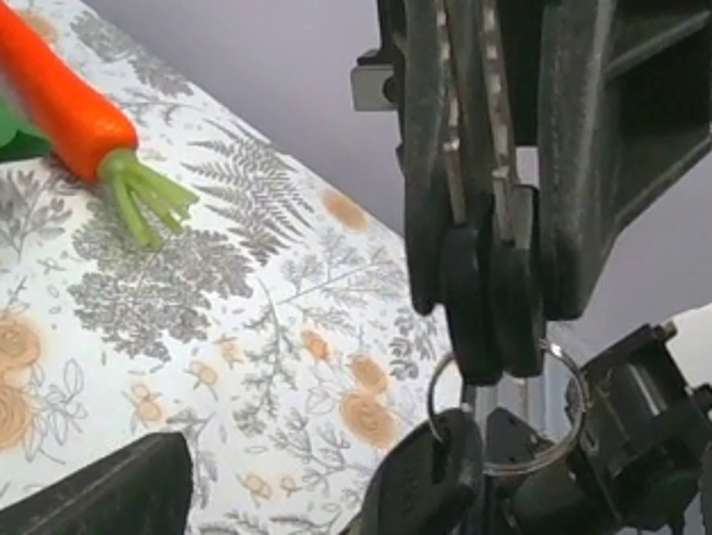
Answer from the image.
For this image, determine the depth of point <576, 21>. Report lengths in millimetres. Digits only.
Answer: 116
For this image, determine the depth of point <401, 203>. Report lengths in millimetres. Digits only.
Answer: 735
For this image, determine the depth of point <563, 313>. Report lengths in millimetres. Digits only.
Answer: 108
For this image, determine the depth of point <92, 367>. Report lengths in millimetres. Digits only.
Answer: 420
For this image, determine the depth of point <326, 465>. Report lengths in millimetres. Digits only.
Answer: 466
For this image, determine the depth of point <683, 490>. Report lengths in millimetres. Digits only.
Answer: 441
